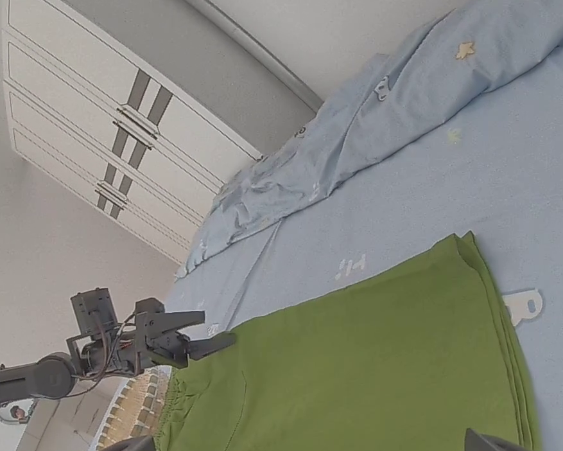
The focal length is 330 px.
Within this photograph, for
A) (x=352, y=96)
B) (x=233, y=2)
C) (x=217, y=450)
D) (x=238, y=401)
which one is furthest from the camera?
(x=233, y=2)

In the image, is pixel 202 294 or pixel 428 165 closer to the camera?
pixel 428 165

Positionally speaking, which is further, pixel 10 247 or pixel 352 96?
pixel 10 247

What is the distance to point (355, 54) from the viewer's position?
1.458 metres

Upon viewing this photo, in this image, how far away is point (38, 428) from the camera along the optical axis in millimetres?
2437

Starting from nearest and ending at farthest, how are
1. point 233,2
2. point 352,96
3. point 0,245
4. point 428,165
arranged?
point 428,165, point 352,96, point 233,2, point 0,245

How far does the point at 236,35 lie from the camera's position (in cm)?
158.3

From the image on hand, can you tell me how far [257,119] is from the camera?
4.954 feet

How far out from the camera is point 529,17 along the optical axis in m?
0.351

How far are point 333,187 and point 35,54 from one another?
5.755ft

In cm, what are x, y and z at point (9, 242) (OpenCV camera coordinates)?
(-280.5, 8.2, 291.5)

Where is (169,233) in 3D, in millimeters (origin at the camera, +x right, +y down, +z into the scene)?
(-800, 46, 2345)

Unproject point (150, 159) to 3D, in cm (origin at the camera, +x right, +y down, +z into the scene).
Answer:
(-71.1, -37.1, 177.0)

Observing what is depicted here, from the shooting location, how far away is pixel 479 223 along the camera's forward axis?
11.55 inches

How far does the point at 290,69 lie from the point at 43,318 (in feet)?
10.543

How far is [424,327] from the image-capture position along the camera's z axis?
262 millimetres

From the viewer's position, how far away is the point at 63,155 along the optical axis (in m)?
2.058

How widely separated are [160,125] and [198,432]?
1447mm

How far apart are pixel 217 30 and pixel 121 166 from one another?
3.105ft

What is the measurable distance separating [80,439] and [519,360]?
3.978 metres

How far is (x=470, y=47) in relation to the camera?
0.422 metres

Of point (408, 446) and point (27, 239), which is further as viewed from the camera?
point (27, 239)

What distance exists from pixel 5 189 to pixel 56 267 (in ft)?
3.501
